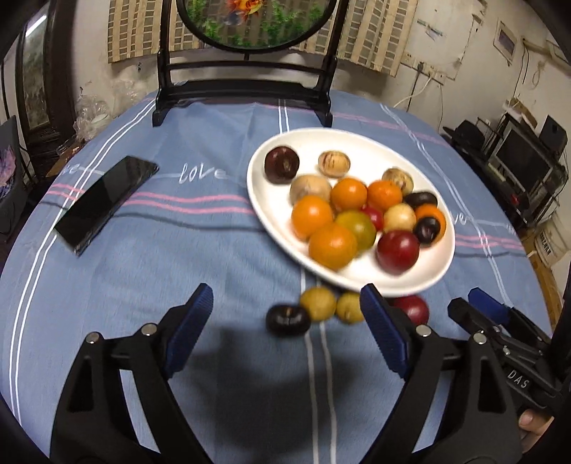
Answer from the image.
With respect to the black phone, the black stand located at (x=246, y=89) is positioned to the right in the frame.
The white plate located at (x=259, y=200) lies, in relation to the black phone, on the right side of it in the image.
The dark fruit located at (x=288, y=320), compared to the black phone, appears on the right side in the image.
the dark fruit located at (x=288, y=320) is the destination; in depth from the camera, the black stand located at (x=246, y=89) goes closer
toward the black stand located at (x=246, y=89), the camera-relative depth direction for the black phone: farther
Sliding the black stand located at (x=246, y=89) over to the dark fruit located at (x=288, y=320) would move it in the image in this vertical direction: down.
